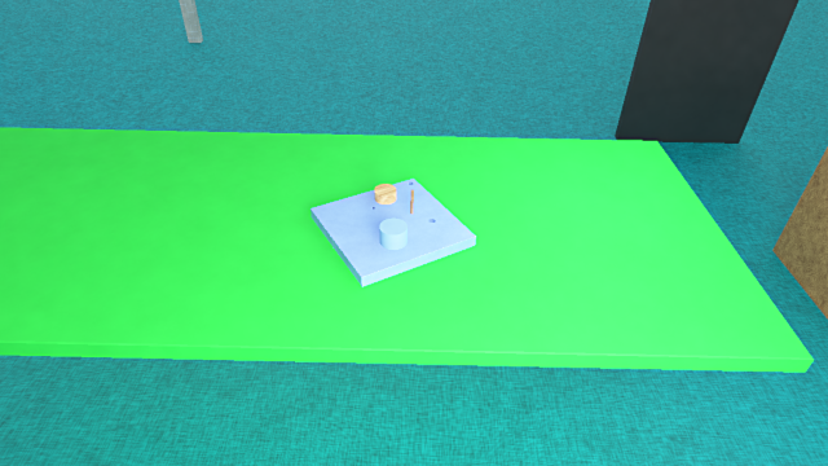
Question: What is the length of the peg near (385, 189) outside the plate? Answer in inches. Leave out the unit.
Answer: 0.7

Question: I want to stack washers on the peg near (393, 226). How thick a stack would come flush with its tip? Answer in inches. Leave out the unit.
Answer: 1.2

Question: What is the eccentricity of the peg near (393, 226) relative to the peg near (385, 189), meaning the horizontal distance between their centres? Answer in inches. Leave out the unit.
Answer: 5.0

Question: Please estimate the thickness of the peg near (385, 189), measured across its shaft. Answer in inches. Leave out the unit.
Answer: 1.6

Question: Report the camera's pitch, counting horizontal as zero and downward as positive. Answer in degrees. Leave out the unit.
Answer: 37

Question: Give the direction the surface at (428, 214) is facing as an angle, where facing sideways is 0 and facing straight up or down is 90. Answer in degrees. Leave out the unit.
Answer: 88

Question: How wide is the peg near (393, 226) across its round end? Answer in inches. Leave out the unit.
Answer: 1.8

